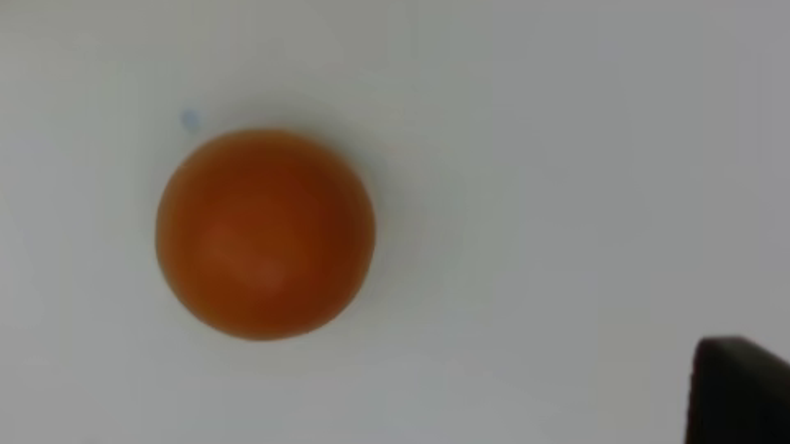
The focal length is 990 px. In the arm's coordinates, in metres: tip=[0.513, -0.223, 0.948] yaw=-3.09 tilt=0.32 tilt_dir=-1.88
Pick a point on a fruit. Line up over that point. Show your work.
Fruit: pixel (263, 232)
Spot straight below the gripper: (230, 201)
Error right in the picture ≈ 0.010 m
Error up in the picture ≈ -0.009 m
Picture right, in the arm's axes = (cos(yaw), sin(yaw)) = (cos(-3.09), sin(-3.09)) = (-0.999, -0.052)
Picture up, in the arm's axes = (-sin(yaw), cos(yaw)) = (0.052, -0.999)
Move = error right · picture right + error up · picture up = 0.010 · (-0.999, -0.052) + (-0.009) · (0.052, -0.999) = (-0.010, 0.008) m
Target = tip + move = (0.513, -0.223) + (-0.010, 0.008) = (0.503, -0.215) m
Length of the move = √((-0.010)² + 0.008²) = 0.013 m
Lined up before moving (within 0.02 m)? 0.013 < 0.02, so yes
